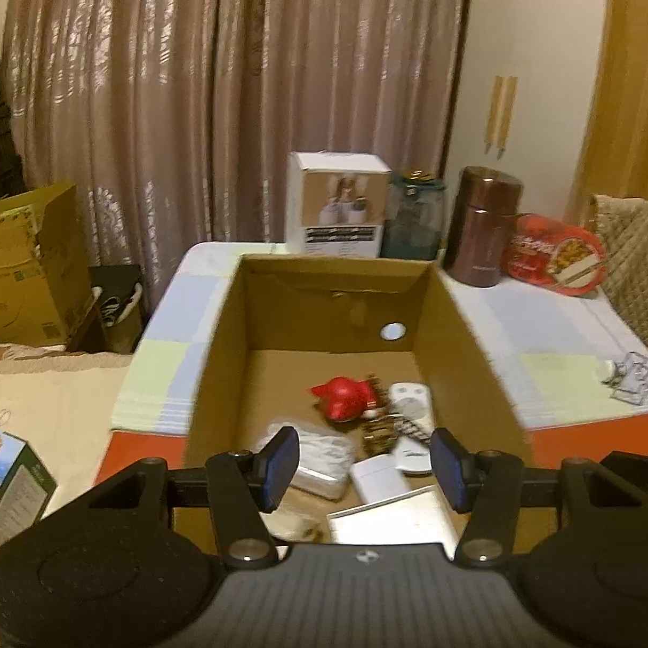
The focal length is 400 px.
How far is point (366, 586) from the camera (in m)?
0.052
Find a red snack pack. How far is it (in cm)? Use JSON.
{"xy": [559, 256], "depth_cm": 67.8}
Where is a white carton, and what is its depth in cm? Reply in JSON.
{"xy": [337, 208], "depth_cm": 56.9}
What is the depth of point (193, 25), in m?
0.991
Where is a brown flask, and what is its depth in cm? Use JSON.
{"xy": [484, 235], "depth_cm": 63.0}
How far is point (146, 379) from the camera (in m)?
0.414
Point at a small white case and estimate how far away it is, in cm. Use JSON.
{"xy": [380, 478], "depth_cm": 33.4}
